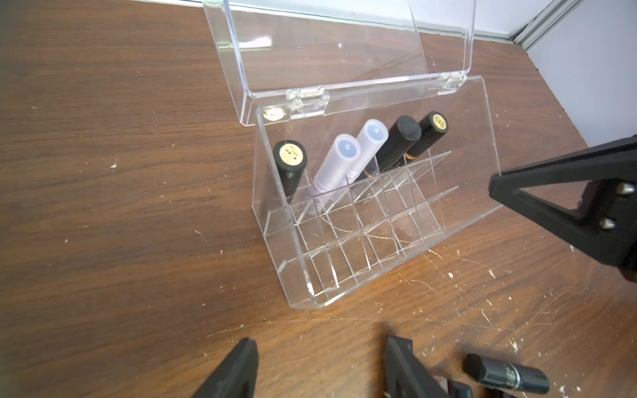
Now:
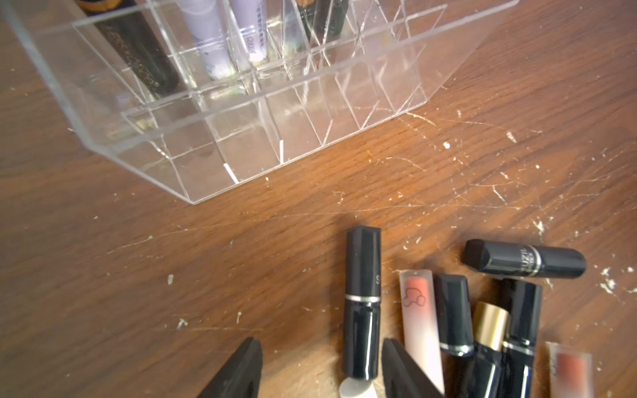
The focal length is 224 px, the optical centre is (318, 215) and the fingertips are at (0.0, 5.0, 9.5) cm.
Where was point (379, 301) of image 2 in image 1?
out of view
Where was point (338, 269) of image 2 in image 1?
[376, 368]
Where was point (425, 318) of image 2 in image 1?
out of view
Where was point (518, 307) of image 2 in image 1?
out of view
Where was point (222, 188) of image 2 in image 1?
[309, 294]
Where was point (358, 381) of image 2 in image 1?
out of view
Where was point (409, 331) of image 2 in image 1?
out of view
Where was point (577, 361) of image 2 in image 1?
out of view
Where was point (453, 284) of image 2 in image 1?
[461, 392]
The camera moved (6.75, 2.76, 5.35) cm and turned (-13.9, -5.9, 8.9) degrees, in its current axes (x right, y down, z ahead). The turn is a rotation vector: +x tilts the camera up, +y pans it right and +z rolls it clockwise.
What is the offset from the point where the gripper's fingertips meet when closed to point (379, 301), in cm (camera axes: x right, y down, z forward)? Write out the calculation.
In image 1: out of view, so can't triangulate
Depth ≈ 12.4 cm
Right of the camera ≈ 3.4 cm
Down from the camera ≈ 4.4 cm
From the fingertips = (right, down, depth) - fingertips = (3.4, 4.4, 12.4) - (0.0, 5.0, 9.5) = (3.4, -0.6, 2.9) cm
Is that point where the fingertips would close? no
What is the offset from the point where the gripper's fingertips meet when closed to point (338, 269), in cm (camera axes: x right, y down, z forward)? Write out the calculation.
In image 1: (376, 368)
Lens distortion: small
Without the rotation = (376, 368) rotated by (13.9, 5.9, -8.9) degrees = (410, 291)
Disparity in x = 410 - 338 = 72 px
Pixels from centre = 410 - 318 = 92 px
Depth = (focal length × move right - pixels from centre × move ahead) / disparity = (224 × 6.75 - 92 × 5.35) / 72 = (1512 - 492.2) / 72 = 1019.8 / 72 = 14.2 cm
Right of the camera ≈ 1.2 cm
Down from the camera ≈ 3.2 cm
From the fingertips = (right, down, depth) - fingertips = (1.2, 3.2, 14.2) - (0.0, 5.0, 9.5) = (1.2, -1.8, 4.7) cm
Is that point where the fingertips would close? no
